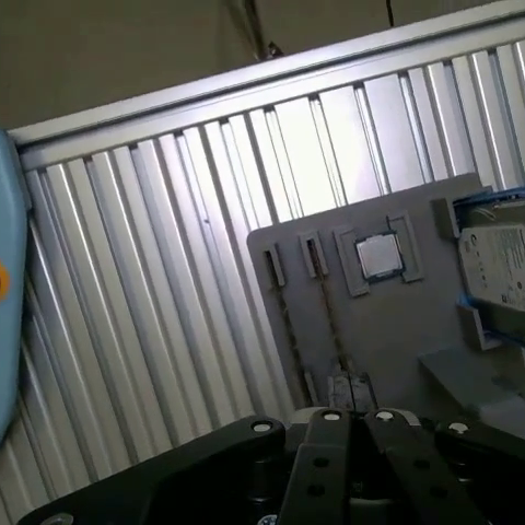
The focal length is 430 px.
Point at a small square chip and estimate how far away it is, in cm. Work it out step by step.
Position in the image: (381, 255)
Edges: (374, 235), (385, 277)
Size in the image = √((385 - 374)² + (277 - 235)²) = 43 px
True size ≈ 3.6 cm
Distance = focal length × true size / size in the image = 430 × 3.6 / 43 = 36.0 cm
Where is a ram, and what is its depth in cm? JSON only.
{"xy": [333, 329], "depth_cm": 37.2}
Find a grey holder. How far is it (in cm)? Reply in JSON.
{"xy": [404, 329], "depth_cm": 37.5}
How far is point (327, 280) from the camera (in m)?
0.368
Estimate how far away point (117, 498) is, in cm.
7.9
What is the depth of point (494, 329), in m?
0.335
